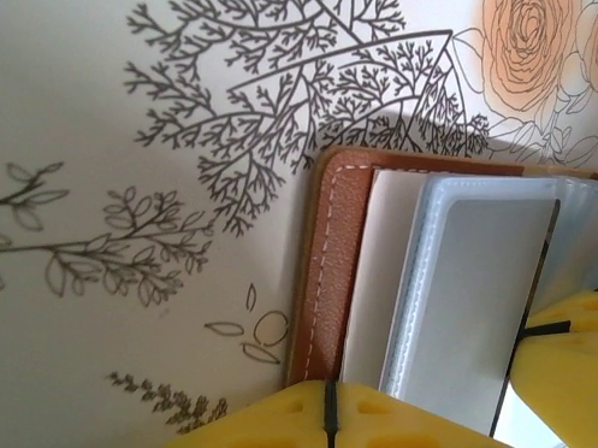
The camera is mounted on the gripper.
A string stretched from the floral desk near (x=113, y=124) to the brown card holder near (x=336, y=269) would measure 0.04 meters.
The brown card holder near (x=336, y=269) lies at roughly 0.09 meters from the camera.
Between the point at (x=586, y=237) and the point at (x=313, y=95), the one closer to the camera is the point at (x=313, y=95).
The range from the camera to the floral desk near (x=113, y=124) is 0.06 meters.
Between the point at (x=424, y=366) and the point at (x=356, y=428), the lens is nearest to the point at (x=356, y=428).
The camera's distance to the point at (x=408, y=78) comes out to 0.09 meters.
The depth of the point at (x=306, y=176) is 0.08 meters.
From the lens, the point at (x=434, y=34) is about 0.09 meters away.
